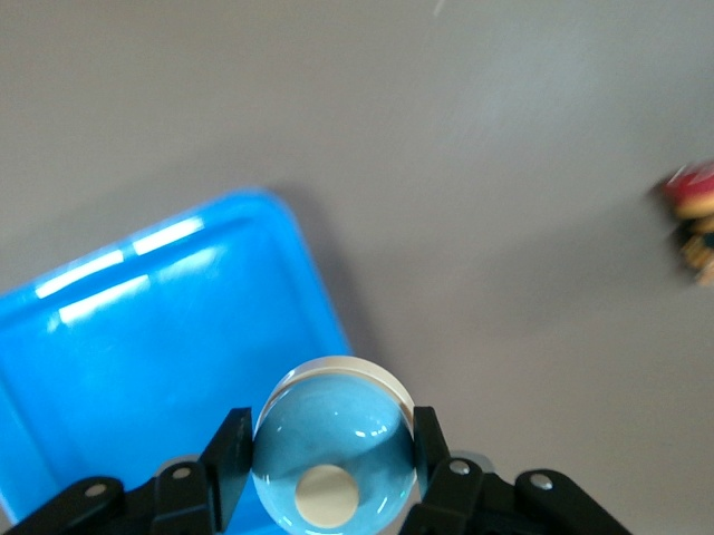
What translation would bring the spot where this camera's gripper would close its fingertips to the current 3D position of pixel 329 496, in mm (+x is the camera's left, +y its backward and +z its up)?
(-2, 30, -11)

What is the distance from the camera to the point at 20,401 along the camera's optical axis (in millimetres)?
373

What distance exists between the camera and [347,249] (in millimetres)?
329

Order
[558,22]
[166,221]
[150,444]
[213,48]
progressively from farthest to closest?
[150,444], [166,221], [213,48], [558,22]

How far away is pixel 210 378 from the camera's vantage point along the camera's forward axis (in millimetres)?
357

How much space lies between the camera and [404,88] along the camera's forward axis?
30.5 centimetres

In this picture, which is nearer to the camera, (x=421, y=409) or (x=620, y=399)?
(x=421, y=409)

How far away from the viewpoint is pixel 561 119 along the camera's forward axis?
11.74 inches

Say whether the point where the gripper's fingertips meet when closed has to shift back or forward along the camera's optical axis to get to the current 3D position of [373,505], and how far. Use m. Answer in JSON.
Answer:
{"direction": "back", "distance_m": 0.025}

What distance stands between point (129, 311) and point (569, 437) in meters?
0.368

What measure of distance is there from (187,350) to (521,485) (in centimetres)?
30.8

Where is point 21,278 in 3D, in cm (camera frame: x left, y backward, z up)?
(28.4, -35.9, -0.7)

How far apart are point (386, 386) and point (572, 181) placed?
0.228 m

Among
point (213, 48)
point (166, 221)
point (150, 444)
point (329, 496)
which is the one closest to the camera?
point (329, 496)

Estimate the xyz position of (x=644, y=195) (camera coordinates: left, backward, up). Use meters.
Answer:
(-0.200, -0.301, 0.052)

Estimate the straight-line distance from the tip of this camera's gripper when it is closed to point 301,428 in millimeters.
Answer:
25

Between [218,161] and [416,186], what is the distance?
0.151 metres

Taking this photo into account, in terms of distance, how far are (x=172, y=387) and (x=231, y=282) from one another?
10.7 cm

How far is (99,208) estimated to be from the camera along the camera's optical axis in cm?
34.2

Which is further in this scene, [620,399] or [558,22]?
[620,399]

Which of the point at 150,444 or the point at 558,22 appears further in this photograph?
the point at 150,444

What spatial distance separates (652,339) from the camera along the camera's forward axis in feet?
1.046

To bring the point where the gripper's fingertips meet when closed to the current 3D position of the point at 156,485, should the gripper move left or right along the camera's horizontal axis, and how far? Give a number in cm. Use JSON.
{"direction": "left", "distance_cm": 4.0}

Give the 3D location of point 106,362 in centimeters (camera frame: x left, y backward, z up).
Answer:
(21.4, -36.2, -7.9)

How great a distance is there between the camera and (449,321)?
1.090 ft

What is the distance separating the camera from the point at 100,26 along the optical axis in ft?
1.038

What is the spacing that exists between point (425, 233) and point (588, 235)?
4.60 inches
